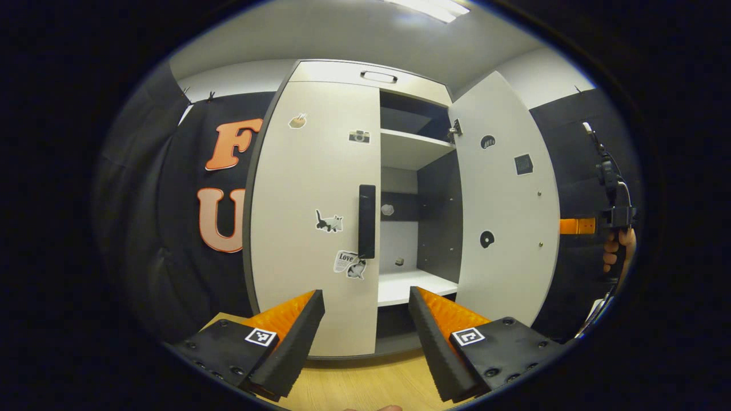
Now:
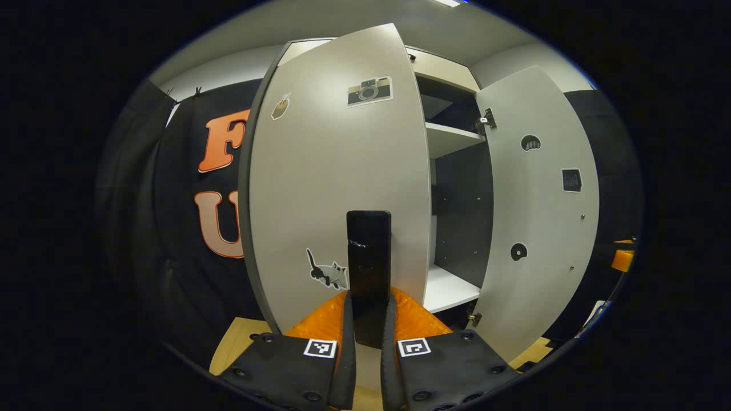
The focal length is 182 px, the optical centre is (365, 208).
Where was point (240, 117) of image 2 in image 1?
[248, 125]
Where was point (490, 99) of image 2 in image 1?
[459, 110]
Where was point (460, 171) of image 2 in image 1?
[436, 178]
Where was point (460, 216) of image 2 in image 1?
[436, 218]
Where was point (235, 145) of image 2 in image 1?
[241, 149]
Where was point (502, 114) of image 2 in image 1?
[467, 122]
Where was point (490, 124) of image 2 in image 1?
[458, 133]
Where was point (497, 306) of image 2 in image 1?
[476, 296]
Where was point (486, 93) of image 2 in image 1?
[456, 106]
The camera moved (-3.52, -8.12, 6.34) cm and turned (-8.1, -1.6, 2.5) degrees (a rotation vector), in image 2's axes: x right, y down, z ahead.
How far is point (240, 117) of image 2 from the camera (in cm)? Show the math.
Same point in image 1: (248, 125)
Lens distortion: too large to triangulate
Depth ≈ 58.8 cm
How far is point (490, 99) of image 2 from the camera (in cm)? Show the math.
Same point in image 1: (459, 110)
Lens distortion: too large to triangulate
Depth ≈ 28.6 cm
